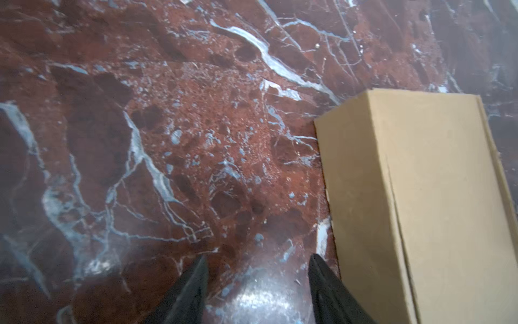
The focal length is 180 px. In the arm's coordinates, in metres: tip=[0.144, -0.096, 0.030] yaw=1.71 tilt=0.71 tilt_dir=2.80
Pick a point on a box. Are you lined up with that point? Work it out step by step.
Box: at (423, 216)
Going straight down, the gripper lands at: (240, 249)
Offset right in the picture ≈ 0.102 m
Offset up in the picture ≈ 0.020 m
Picture right, in the arm's axes = (cos(yaw), sin(yaw)) = (cos(1.71), sin(1.71)) = (-0.139, 0.990)
Picture up, in the arm's axes = (-sin(yaw), cos(yaw)) = (-0.990, -0.139)
Move = offset right * picture right + offset up * picture up = 0.102 * (-0.139, 0.990) + 0.020 * (-0.990, -0.139) = (-0.034, 0.098) m
Target = tip + move = (0.144, -0.096) + (-0.034, 0.098) = (0.110, 0.002) m
Distance to move = sqrt((-0.034)^2 + 0.098^2) = 0.104 m
Lined up (within 0.02 m)? 0.104 >= 0.02, so no
